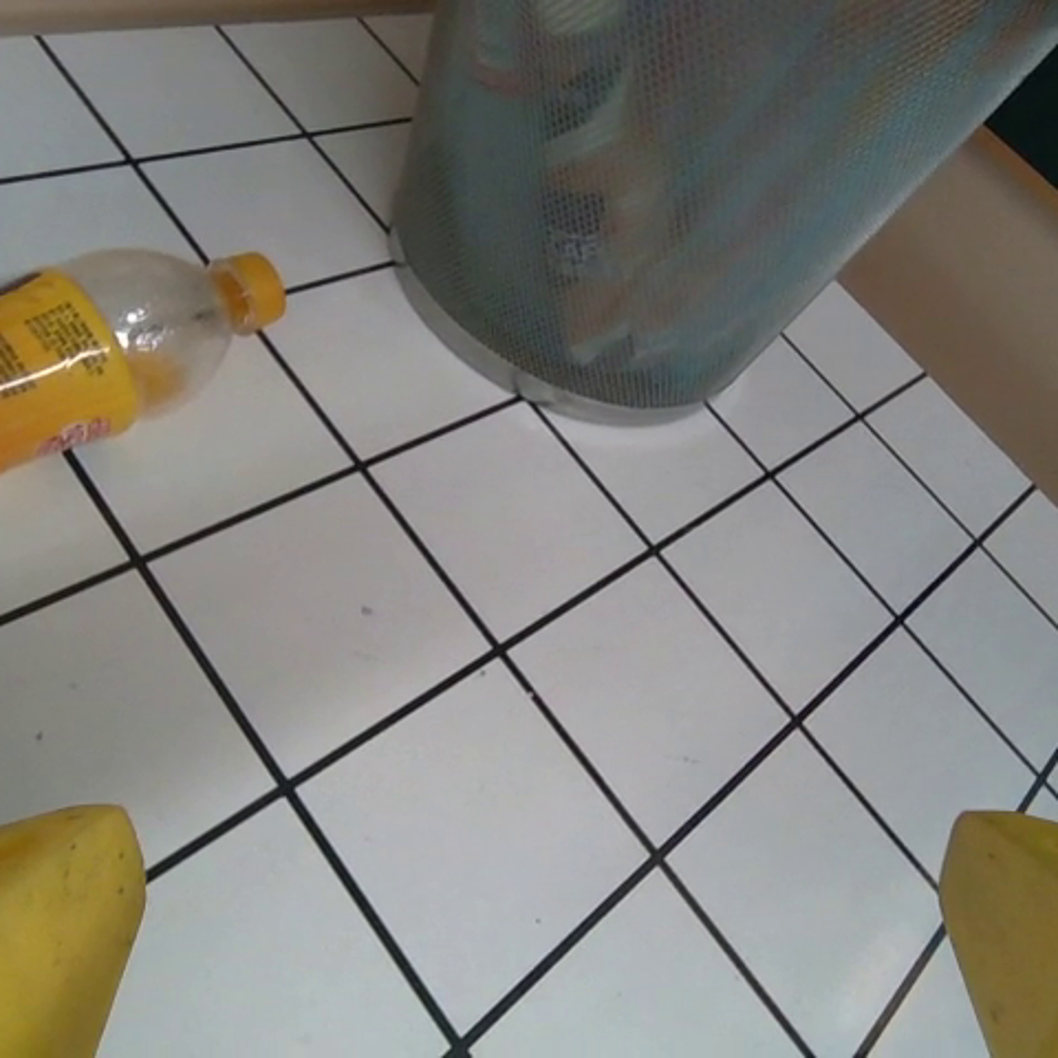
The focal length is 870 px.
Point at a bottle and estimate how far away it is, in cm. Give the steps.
Position in the image: (95, 342)
Edges: (2, 290), (68, 448)
Size in the image = √((68 - 2)² + (448 - 290)²) = 171 px
Physical size ≈ 5.6 cm
Depth = focal length × physical size / size in the image = 870 × 5.6 / 171 = 28.5 cm
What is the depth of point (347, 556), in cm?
35.2
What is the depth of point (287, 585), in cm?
33.6
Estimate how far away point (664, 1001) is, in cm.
30.4
